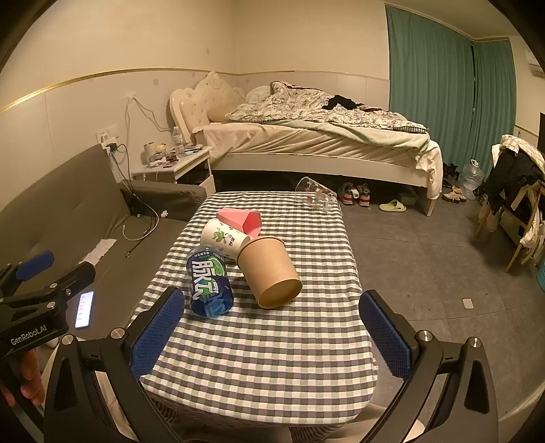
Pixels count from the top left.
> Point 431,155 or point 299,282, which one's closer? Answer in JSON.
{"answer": "point 299,282"}
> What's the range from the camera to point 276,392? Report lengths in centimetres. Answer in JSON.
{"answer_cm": 21.0}
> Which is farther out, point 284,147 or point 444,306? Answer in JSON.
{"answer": "point 284,147"}
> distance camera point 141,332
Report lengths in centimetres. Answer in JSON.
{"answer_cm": 6.5}
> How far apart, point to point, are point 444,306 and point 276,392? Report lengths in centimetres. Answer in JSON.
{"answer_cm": 104.8}
